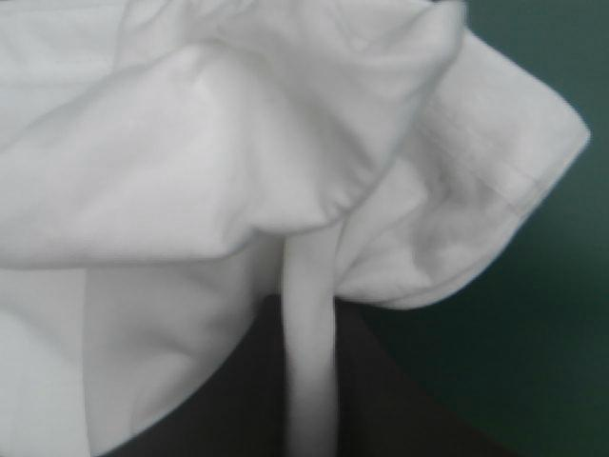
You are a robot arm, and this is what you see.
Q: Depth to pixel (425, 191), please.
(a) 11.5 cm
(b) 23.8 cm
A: (a)
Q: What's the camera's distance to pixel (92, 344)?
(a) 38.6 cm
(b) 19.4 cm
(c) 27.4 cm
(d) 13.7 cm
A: (d)
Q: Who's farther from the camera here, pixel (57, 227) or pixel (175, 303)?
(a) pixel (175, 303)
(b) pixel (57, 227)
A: (a)
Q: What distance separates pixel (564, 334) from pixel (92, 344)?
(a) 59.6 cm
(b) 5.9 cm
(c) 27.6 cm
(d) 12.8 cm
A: (d)
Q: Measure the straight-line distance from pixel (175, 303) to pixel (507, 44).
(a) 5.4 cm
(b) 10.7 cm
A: (b)
